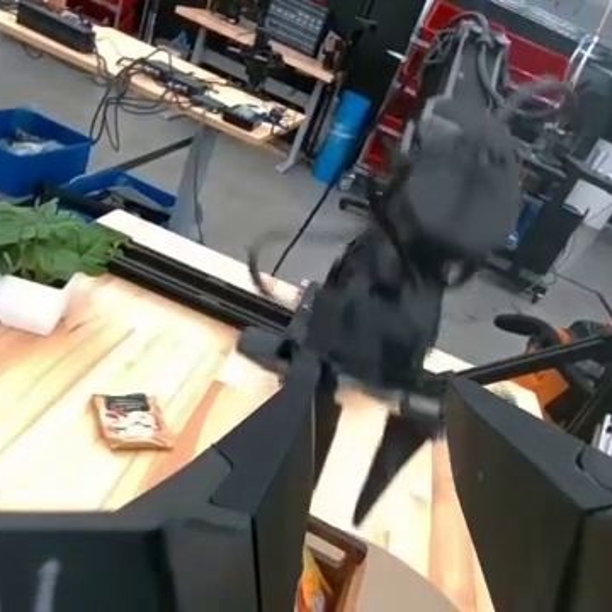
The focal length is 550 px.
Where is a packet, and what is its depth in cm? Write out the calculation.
Location: (133, 427)
Edges: (97, 422), (164, 422)
Size in the image = 164 - 97 = 67 px
True size ~ 6.1 cm
Distance = focal length * true size / size in the image = 550 * 6.1 / 67 = 50.1 cm
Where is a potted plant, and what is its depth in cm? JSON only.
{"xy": [39, 245], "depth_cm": 52.5}
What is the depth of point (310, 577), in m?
0.42
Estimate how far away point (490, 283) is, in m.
3.94
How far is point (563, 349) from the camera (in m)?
0.69
